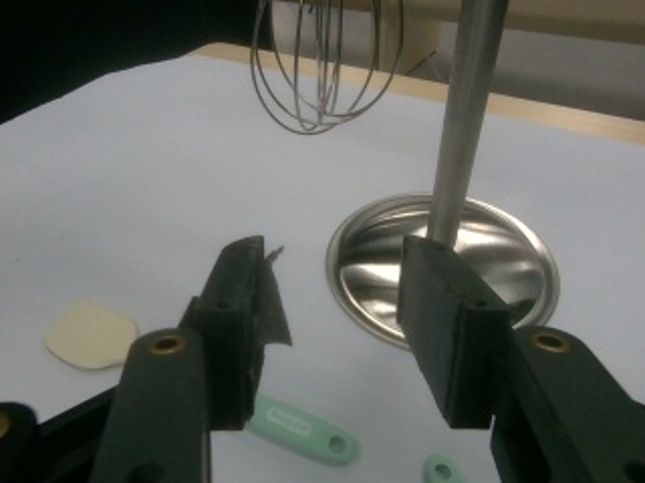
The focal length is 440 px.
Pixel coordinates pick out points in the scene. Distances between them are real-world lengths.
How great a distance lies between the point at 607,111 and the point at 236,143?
1757 millimetres

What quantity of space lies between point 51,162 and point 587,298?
0.470 metres

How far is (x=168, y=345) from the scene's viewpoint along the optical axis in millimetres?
69

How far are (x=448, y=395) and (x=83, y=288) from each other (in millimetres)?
292

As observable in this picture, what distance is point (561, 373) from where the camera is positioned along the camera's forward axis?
6.3 centimetres

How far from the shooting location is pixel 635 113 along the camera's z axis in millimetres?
1680

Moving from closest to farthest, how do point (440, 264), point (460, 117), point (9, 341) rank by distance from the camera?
point (440, 264), point (460, 117), point (9, 341)

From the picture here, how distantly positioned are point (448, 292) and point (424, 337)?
12 millimetres

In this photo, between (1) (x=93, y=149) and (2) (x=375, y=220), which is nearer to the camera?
(2) (x=375, y=220)

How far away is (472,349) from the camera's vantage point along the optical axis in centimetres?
7.3

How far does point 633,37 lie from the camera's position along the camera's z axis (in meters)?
1.360

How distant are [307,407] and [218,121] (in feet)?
1.089

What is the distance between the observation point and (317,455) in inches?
8.44

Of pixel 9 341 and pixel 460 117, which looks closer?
pixel 460 117

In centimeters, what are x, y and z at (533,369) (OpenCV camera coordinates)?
(3.0, 1.8, 6.4)

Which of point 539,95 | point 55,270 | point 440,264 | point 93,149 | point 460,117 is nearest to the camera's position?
point 440,264

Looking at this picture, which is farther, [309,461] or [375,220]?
[375,220]

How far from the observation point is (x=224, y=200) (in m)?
0.364

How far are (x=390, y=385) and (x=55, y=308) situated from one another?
225 mm

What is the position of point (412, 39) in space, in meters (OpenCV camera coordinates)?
(0.388, -0.882, 1.928)

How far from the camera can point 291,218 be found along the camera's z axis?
0.344 metres

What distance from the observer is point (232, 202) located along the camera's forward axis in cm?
36.2

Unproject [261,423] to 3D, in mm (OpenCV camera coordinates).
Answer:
(-32, 95, 226)
